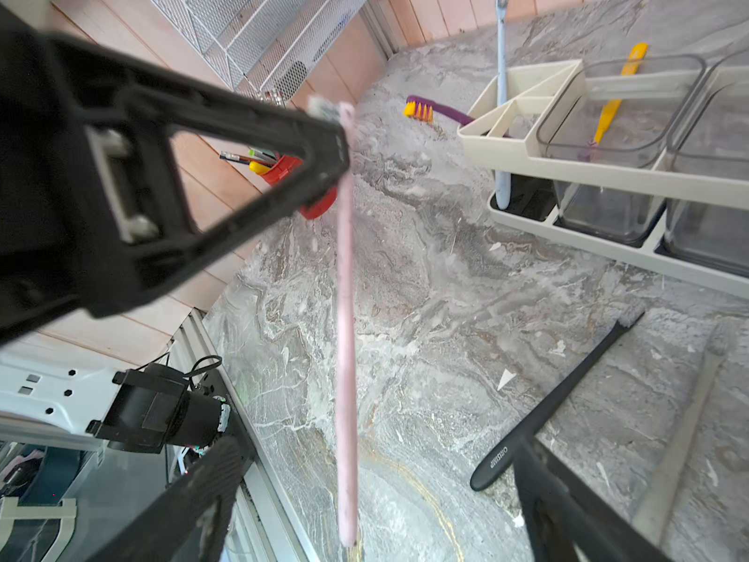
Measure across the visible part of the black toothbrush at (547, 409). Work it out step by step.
Physical span ≈ 18.2 cm
Endpoints: (472, 488), (643, 310)
Span in the image = √((643 − 472)² + (488 − 310)²) = 247 px
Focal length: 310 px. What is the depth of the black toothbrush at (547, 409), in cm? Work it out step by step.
Depth = focal length × physical span / span in the image = 310 × 18.2 / 247 = 22.8 cm
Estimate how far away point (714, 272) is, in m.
0.22
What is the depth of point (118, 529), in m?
0.48
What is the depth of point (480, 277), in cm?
33.6
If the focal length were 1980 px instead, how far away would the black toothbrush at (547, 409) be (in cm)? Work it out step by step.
Depth = focal length × physical span / span in the image = 1980 × 18.2 / 247 = 145.9 cm
